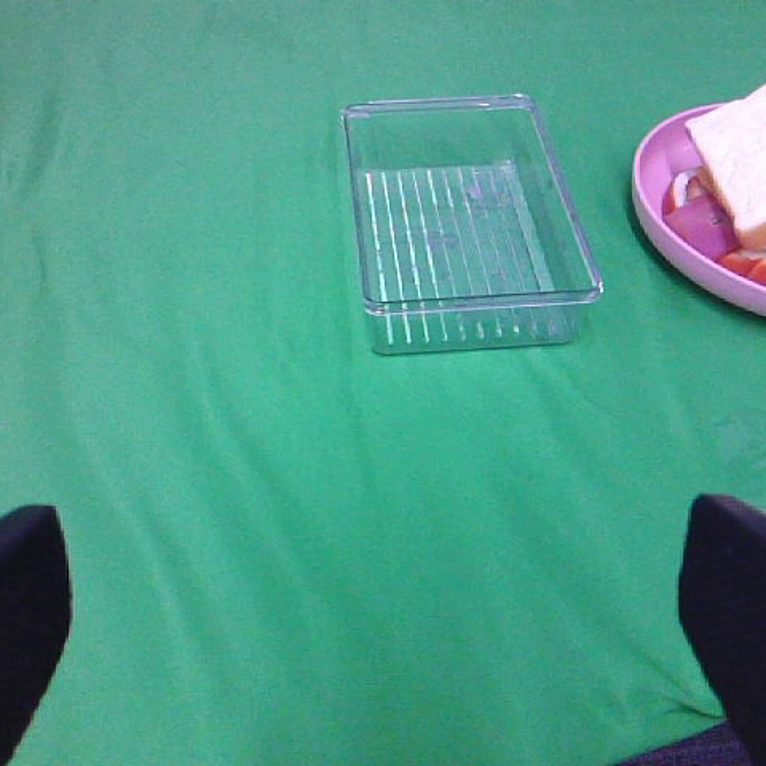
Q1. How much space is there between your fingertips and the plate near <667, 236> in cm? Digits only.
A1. 42.4

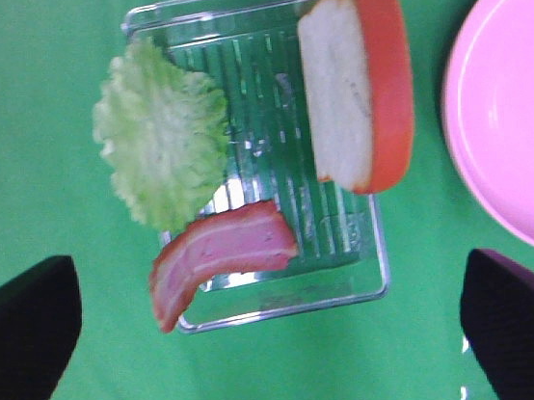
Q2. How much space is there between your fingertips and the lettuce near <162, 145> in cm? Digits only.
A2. 19.3

